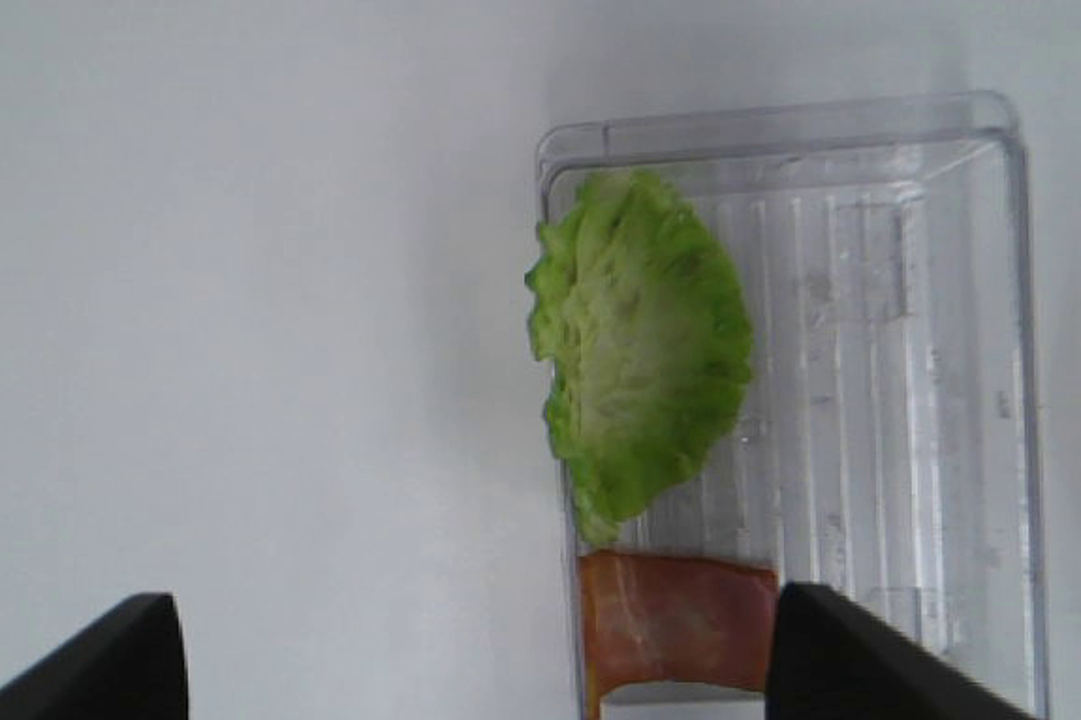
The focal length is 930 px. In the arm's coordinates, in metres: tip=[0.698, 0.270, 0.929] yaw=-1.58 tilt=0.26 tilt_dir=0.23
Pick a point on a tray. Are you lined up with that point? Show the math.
Tray: pixel (969, 375)
Where the gripper would land: (501, 436)
Error right in the image ≈ 0.154 m
Error up in the image ≈ 0.025 m
Image right, in the arm's axes = (cos(yaw), sin(yaw)) = (cos(-1.58), sin(-1.58)) = (-0.009, -1.000)
Image up, in the arm's axes = (-sin(yaw), cos(yaw)) = (1.000, -0.009)
Move = error right × image right + error up × image up = 0.154 × (-0.009, -1.000) + 0.025 × (1.000, -0.009) = (0.024, -0.154) m
Goal = tip + move = (0.698, 0.270) + (0.024, -0.154) = (0.722, 0.116) m
Length of the move = √(0.024² + (-0.154)²) = 0.156 m
Lined up (within 0.02 m)? 0.156 ≥ 0.02, so no
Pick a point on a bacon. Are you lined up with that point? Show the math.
Bacon: pixel (675, 619)
Where the gripper would land: (501, 436)
Error right in the image ≈ 0.060 m
Error up in the image ≈ -0.059 m
Image right, in the arm's axes = (cos(yaw), sin(yaw)) = (cos(-1.58), sin(-1.58)) = (-0.009, -1.000)
Image up, in the arm's axes = (-sin(yaw), cos(yaw)) = (1.000, -0.009)
Move = error right × image right + error up × image up = 0.060 × (-0.009, -1.000) + (-0.059) × (1.000, -0.009) = (-0.060, -0.059) m
Goal = tip + move = (0.698, 0.270) + (-0.060, -0.059) = (0.638, 0.211) m
Length of the move = √((-0.060)² + (-0.059)²) = 0.084 m
Lined up (within 0.02 m)? 0.084 ≥ 0.02, so no
